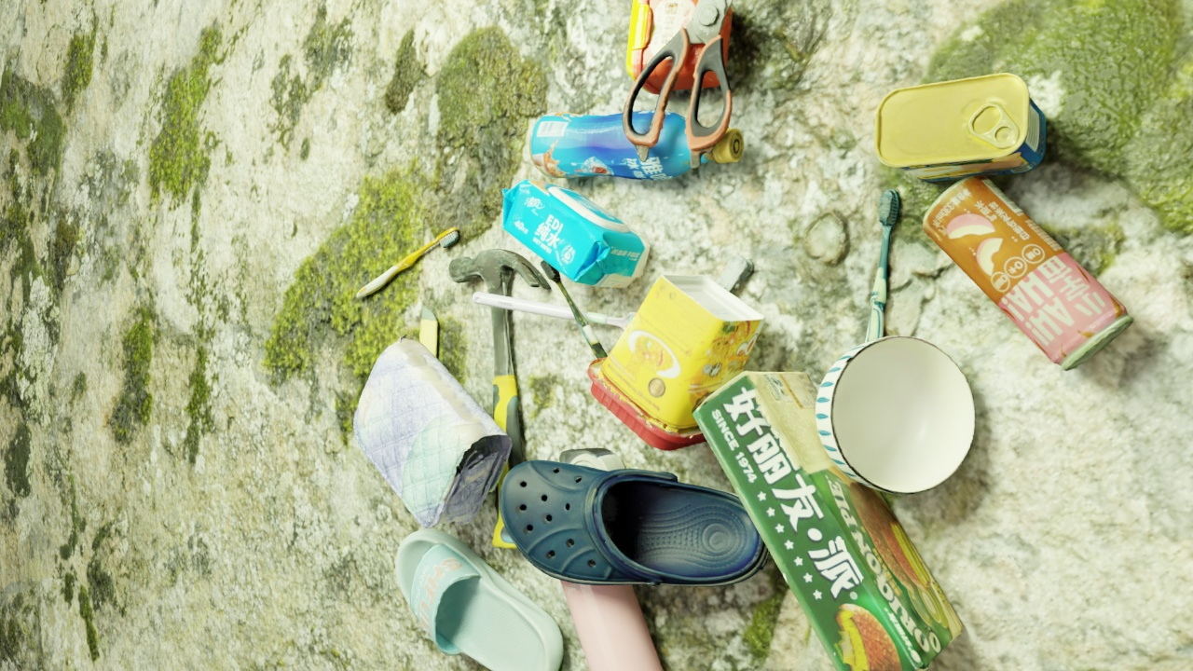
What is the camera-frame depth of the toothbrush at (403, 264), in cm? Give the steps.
Opposite edges: (355, 295), (459, 231)
Real size across the view ~ 14.8 cm
Size in pixels = sqrt((459 - 355)**2 + (295 - 231)**2) = 122 px
Focal length ~ 860 px
Distance = focal length * real size / size in pixels = 860 * 14.8 / 122 = 104.3 cm
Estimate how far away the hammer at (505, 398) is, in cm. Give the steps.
Opposite edges: (465, 256), (512, 549)
Real size across the view ~ 32.0 cm
Size in pixels = sqrt((512 - 465)**2 + (549 - 256)**2) = 297 px
Distance = focal length * real size / size in pixels = 860 * 32.0 / 297 = 92.7 cm
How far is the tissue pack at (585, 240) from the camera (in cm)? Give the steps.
Opposite edges: (505, 189), (638, 277)
Real size across the view ~ 15.6 cm
Size in pixels = sqrt((638 - 505)**2 + (277 - 189)**2) = 159 px
Distance = focal length * real size / size in pixels = 860 * 15.6 / 159 = 84.4 cm
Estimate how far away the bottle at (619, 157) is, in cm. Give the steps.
Opposite edges: (526, 148), (743, 145)
Real size across the view ~ 20.5 cm
Size in pixels = sqrt((743 - 526)**2 + (148 - 145)**2) = 217 px
Distance = focal length * real size / size in pixels = 860 * 20.5 / 217 = 81.2 cm
